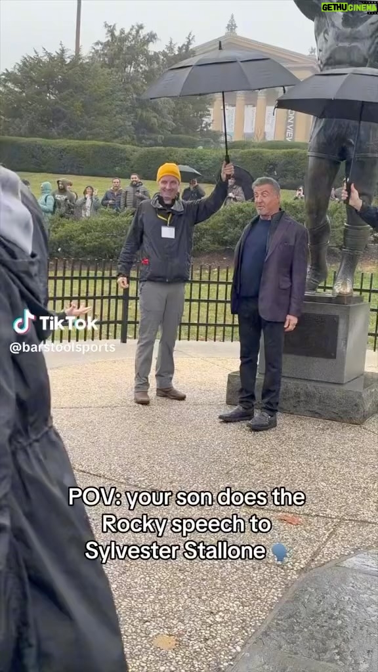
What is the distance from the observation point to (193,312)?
13.0m

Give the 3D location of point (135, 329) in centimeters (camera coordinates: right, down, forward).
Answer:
(-72, -9, 980)

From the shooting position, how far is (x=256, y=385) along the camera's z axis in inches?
241

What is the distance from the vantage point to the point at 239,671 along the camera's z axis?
2471 mm

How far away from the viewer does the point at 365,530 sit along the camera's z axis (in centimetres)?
383

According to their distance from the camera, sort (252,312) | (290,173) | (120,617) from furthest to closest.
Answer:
(290,173), (252,312), (120,617)

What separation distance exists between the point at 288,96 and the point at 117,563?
3.57 metres

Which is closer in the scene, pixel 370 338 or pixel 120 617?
pixel 120 617

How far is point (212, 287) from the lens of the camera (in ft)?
49.7

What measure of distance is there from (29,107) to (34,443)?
40.3m

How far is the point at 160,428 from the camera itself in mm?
5484

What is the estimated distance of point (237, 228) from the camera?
60.4 ft

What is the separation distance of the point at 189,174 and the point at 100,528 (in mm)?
19843

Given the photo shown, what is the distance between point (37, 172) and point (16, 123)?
4.53 m

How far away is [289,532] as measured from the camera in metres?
3.75

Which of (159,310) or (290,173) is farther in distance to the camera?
(290,173)

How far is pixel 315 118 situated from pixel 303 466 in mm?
3104

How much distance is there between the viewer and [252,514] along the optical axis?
400 cm

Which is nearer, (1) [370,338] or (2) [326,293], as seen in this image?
(2) [326,293]

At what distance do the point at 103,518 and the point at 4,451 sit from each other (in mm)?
2694

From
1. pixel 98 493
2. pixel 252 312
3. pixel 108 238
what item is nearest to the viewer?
pixel 98 493

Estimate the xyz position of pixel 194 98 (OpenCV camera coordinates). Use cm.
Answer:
(36, -1529, 4672)

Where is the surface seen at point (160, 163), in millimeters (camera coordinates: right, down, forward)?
(-1298, -7835, 33062)
